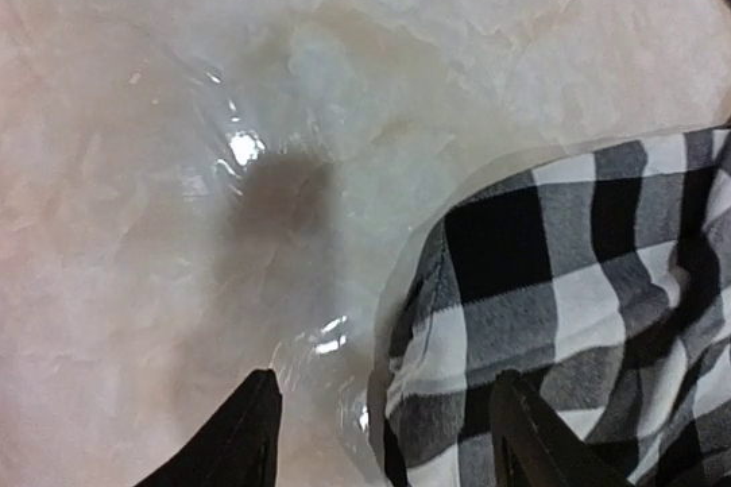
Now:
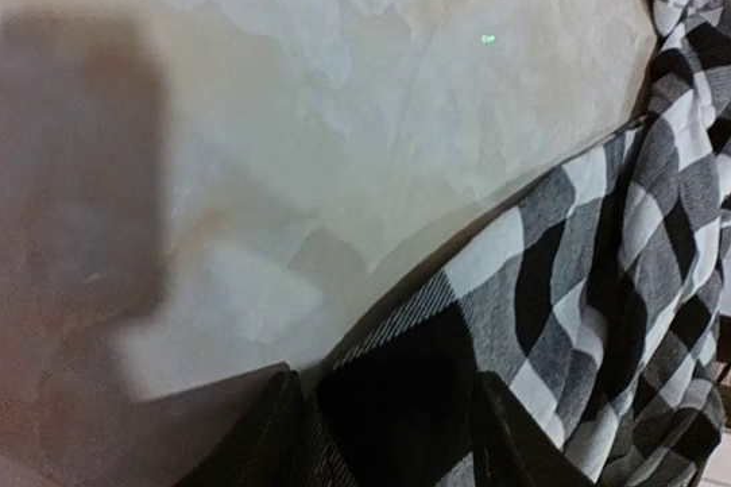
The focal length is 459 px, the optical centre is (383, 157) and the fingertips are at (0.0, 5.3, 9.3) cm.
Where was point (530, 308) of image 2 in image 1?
[611, 237]
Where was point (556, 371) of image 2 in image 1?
[625, 283]
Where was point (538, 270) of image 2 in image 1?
[619, 212]
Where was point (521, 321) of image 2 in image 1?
[598, 237]
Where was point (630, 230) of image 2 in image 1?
[711, 203]
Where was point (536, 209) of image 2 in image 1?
[607, 157]
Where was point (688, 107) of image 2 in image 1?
out of view
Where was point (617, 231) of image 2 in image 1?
[703, 206]
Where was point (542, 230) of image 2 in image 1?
[616, 175]
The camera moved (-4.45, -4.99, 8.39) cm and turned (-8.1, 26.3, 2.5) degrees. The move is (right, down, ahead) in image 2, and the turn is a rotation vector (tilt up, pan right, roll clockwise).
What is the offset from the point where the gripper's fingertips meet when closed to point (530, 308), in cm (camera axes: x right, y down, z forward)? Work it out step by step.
Match in image 1: (611, 237)
Lens distortion: too large to triangulate
Depth ≈ 14.7 cm
Right of the camera ≈ 5.1 cm
Down from the camera ≈ 5.2 cm
From the fingertips = (right, down, depth) − fingertips = (5.1, 5.2, 14.7) − (0.0, 5.3, 9.3) = (5.1, -0.1, 5.4) cm
Would the fingertips close on that exact spot? no
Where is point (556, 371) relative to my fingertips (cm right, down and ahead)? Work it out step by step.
Match in image 1: (625, 283)
Lens distortion: large, but it mostly cancels out here
Without the rotation = (625, 283) rotated by (8.1, -26.3, -2.5) degrees = (395, 199)
Shift in y = 199 − 371 = -172 px
Pixels from centre = 199 − 157 = 42 px
Depth = (focal length × move down − pixels from centre × move ahead) ÷ shift = (459 × (-4.99) − 42 × 8.39) ÷ (-172) = (-2290.41 − 352.38) ÷ (-172) = -2642.79 ÷ (-172) = 15.4 cm
Right of the camera ≈ 6.5 cm
Down from the camera ≈ 8.2 cm
From the fingertips = (right, down, depth) − fingertips = (6.5, 8.2, 15.4) − (0.0, 5.3, 9.3) = (6.5, 2.9, 6.1) cm
Would the fingertips close on that exact spot? no
